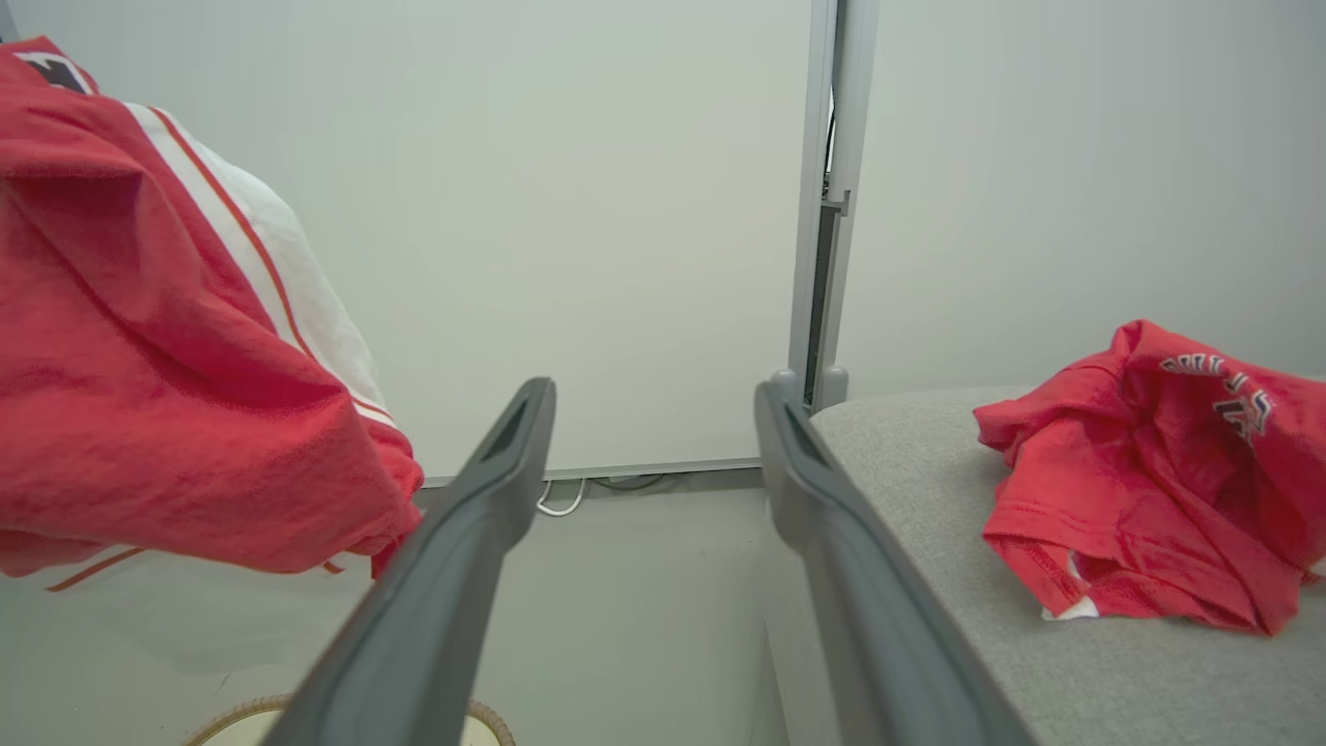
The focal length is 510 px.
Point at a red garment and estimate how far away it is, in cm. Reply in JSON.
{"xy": [1162, 447], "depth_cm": 25.7}
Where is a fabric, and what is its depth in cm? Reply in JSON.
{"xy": [1166, 682], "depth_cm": 20.7}
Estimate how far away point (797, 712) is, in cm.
38.5
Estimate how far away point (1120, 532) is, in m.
0.247
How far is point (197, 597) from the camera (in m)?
0.719
